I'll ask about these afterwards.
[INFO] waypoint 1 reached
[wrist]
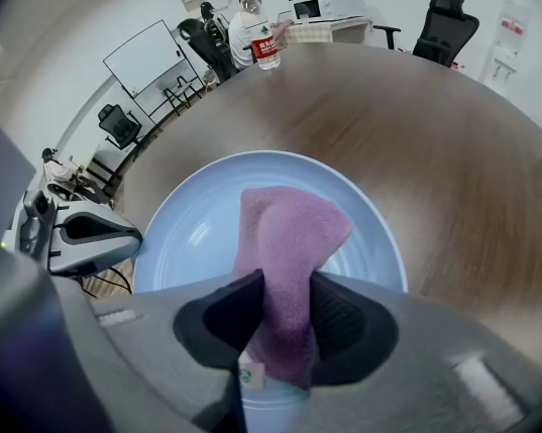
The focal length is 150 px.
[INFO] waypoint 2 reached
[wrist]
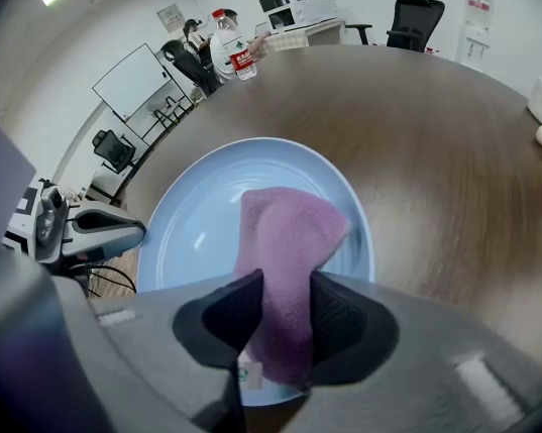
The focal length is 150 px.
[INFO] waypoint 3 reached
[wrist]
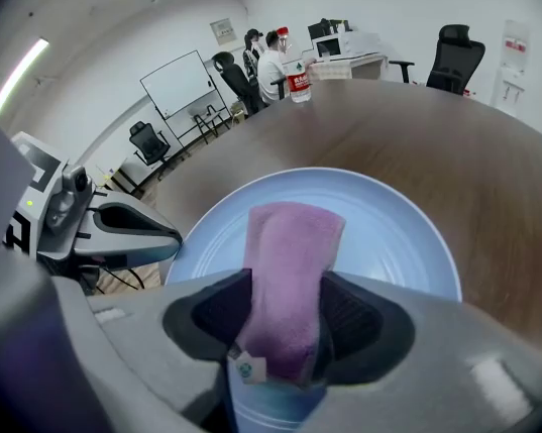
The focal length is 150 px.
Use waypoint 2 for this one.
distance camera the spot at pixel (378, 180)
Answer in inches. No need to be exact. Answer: Roughly 5 inches.
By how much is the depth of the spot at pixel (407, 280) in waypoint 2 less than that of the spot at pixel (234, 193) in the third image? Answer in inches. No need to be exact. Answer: 4 inches.
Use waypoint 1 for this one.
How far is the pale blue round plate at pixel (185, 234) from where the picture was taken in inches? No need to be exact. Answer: Roughly 7 inches.
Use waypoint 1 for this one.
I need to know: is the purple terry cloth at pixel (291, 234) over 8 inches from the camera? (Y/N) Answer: N.
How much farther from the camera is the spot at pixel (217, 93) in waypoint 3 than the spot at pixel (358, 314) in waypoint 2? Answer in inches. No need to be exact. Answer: 102 inches.
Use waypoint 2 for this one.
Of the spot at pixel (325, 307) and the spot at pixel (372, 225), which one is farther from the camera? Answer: The spot at pixel (372, 225).
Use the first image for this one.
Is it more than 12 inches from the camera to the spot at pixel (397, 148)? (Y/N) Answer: N.
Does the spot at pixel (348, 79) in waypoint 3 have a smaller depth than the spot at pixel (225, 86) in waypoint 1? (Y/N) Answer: N.
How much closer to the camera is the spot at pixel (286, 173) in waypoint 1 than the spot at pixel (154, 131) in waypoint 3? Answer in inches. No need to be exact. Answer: 92 inches.
